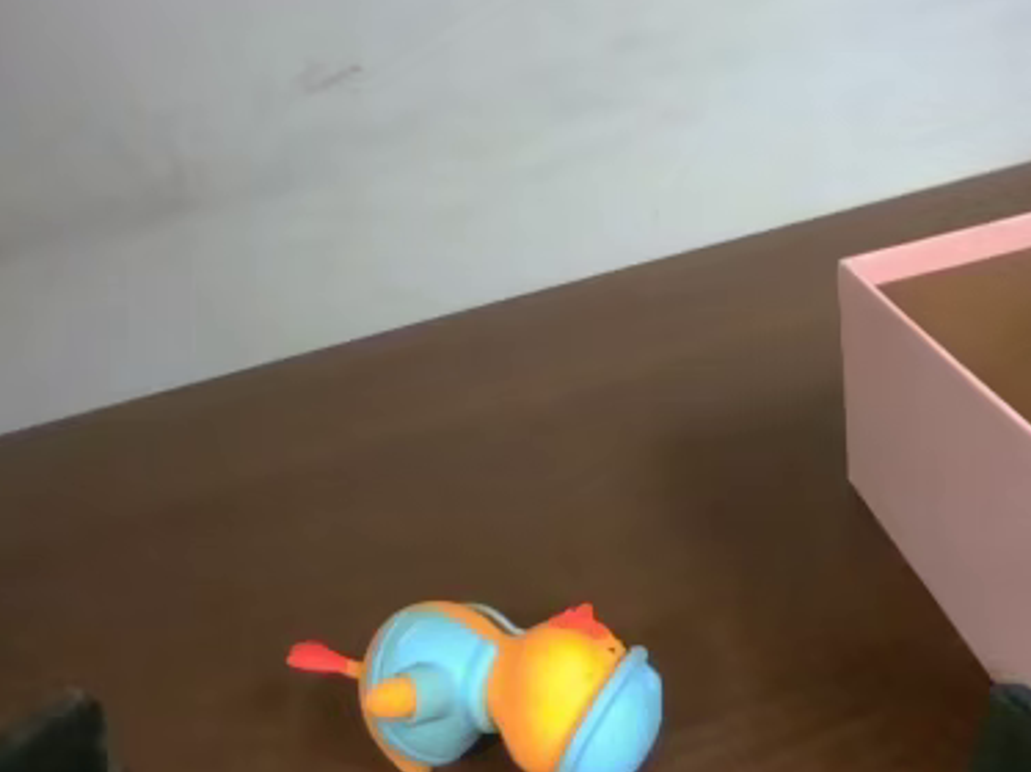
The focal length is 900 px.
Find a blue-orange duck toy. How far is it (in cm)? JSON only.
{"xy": [467, 676], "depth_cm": 27.7}
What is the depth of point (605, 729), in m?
0.259
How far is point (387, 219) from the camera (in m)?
0.595
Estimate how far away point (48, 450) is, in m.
0.591
